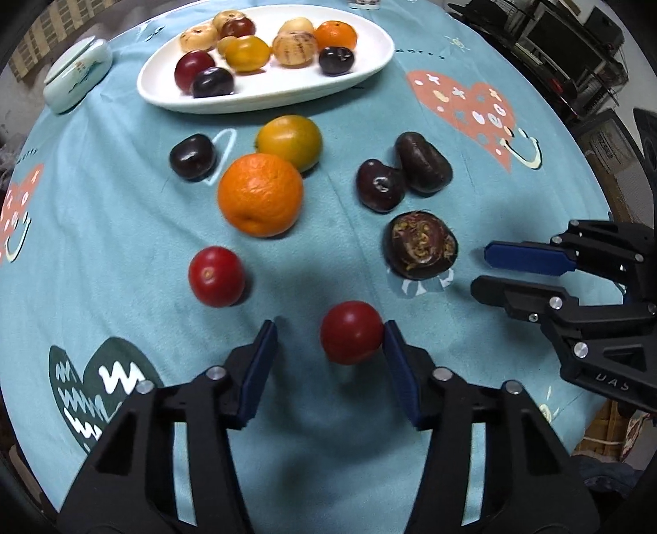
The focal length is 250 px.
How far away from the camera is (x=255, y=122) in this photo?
16.1cm

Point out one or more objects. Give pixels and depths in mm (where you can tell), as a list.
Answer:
- yellow-green fruit (290, 141): 128 mm
- blue tablecloth (102, 254)
- white plate (172, 88): 162 mm
- red tomato (351, 332): 109 mm
- dark scarred fruit (421, 250): 128 mm

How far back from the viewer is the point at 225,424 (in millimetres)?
59

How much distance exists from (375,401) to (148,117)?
28.4cm

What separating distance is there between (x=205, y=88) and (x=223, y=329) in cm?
16.9

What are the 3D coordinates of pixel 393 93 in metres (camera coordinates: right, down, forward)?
(0.058, -0.149, 0.185)

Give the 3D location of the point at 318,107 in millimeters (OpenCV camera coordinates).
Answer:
(-8, -117, 168)

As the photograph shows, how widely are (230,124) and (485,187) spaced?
20.6 centimetres

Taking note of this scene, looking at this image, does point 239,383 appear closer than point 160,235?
Yes

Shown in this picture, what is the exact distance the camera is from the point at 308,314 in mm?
132

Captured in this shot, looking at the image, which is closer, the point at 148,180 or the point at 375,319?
the point at 375,319

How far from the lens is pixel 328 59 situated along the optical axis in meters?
0.159

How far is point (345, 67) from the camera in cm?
16.6

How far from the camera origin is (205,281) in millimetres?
106

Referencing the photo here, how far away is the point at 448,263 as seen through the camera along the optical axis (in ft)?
0.426

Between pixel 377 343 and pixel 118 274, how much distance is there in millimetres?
164

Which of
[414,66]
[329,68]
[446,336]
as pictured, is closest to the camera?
[446,336]

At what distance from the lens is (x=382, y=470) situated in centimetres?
10.7
